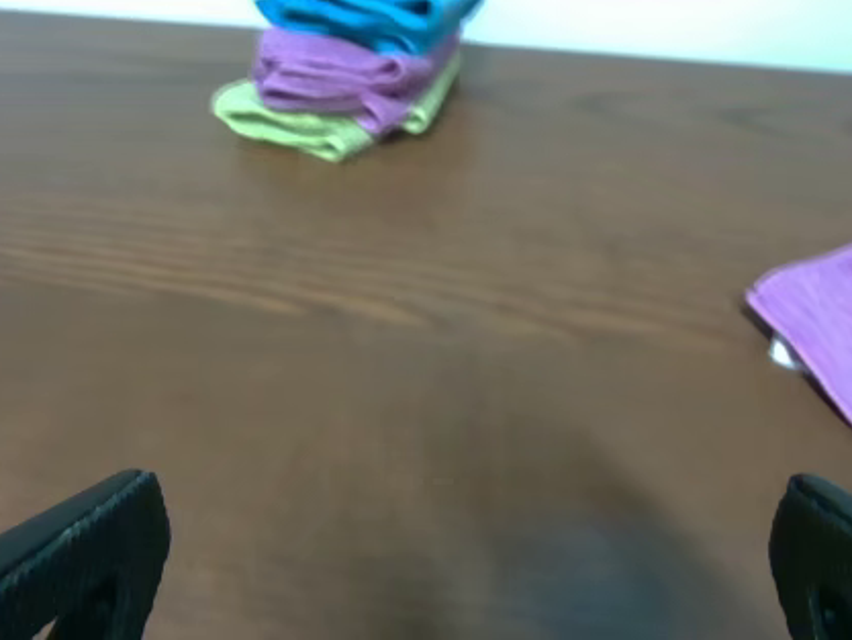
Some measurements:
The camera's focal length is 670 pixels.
Input: The purple cloth seen at (317, 74) sideways from the fingers: how far? No need to be exact.
Output: 94 mm left
Input: Measured only along the gripper's pointing direction, how far away from the fingertips is the purple cloth seen at (317, 74)? No need to be exact.
Output: 364 mm
